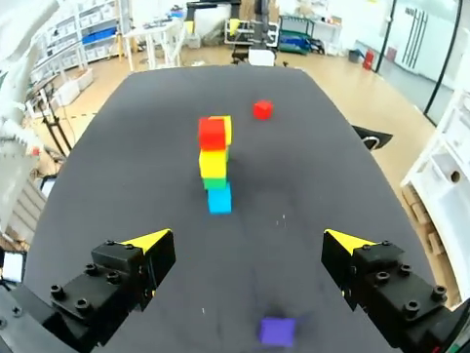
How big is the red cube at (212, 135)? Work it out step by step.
Actual size ≈ 3.6 cm
Endpoints: (212, 119), (212, 150)
Apparent size = 150 - 119 = 31 px
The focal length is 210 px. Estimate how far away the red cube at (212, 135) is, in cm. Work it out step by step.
Depth = focal length · actual size / apparent size = 210 · 3.6 / 31 = 24.4 cm
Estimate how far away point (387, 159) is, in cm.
155.8
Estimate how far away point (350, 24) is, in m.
3.28
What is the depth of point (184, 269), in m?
0.22
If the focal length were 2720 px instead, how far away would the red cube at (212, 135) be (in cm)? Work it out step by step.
Depth = focal length · actual size / apparent size = 2720 · 3.6 / 31 = 315.9 cm
